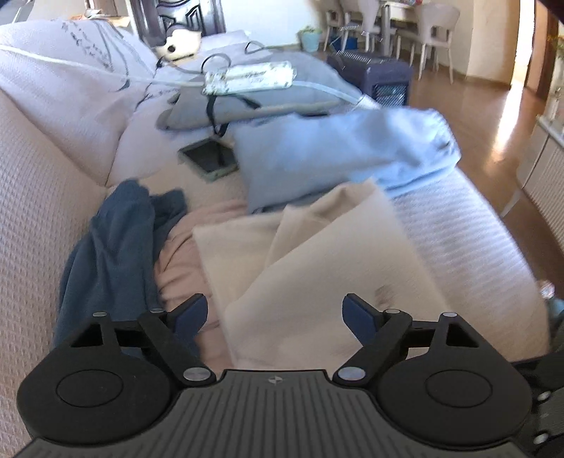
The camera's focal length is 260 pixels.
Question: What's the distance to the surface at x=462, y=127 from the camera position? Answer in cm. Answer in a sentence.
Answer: The picture puts the surface at x=462, y=127 at a depth of 124.9 cm.

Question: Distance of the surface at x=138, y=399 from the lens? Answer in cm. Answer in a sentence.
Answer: The surface at x=138, y=399 is at a depth of 4.7 cm.

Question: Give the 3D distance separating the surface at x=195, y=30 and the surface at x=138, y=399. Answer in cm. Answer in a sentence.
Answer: The segment joining the surface at x=195, y=30 and the surface at x=138, y=399 has a length of 161.7 cm.

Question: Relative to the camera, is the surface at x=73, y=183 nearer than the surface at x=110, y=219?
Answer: no

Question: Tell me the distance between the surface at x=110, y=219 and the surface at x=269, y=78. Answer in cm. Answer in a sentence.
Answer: The surface at x=110, y=219 and the surface at x=269, y=78 sit about 38.6 cm from each other.

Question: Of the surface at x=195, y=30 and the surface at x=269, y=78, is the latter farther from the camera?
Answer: no

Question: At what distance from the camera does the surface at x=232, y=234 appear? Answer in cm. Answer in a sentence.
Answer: The surface at x=232, y=234 sits 26.5 cm from the camera.

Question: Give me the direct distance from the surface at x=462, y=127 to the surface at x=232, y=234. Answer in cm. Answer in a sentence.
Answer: The distance separating the surface at x=462, y=127 and the surface at x=232, y=234 is roughly 171.8 cm.

